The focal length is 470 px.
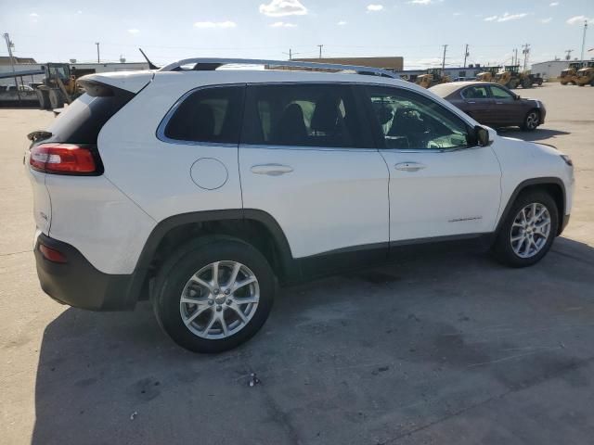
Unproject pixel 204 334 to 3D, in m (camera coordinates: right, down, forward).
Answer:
(-0.61, 0.74, 3.16)

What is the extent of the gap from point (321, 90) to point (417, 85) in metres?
0.91

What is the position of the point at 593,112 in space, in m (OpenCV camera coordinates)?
(12.97, -4.81, 20.77)

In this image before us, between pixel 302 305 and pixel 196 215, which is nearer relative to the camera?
pixel 196 215

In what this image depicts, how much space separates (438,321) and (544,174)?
186cm

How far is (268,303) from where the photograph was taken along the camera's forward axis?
332 cm

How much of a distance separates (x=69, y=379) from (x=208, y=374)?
2.82 ft

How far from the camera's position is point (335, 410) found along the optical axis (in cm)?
263

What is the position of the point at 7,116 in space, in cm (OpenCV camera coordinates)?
(-1531, -563, 2514)

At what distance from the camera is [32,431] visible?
2508mm

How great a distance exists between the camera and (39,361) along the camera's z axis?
10.4 feet

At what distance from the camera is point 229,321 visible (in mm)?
3322

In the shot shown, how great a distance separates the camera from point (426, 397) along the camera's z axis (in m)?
2.74

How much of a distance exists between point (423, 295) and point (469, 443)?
1.74 metres

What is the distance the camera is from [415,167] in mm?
3686

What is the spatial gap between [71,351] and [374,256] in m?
2.29

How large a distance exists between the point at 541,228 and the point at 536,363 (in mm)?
1910

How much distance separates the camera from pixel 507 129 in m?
16.6

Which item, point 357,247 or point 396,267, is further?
point 396,267

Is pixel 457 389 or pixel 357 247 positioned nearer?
pixel 457 389

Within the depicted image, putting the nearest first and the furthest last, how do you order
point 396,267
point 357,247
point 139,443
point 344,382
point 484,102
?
point 139,443, point 344,382, point 357,247, point 396,267, point 484,102

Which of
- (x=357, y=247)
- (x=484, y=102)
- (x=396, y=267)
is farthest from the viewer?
(x=484, y=102)

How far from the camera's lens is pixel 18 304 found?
12.9 feet
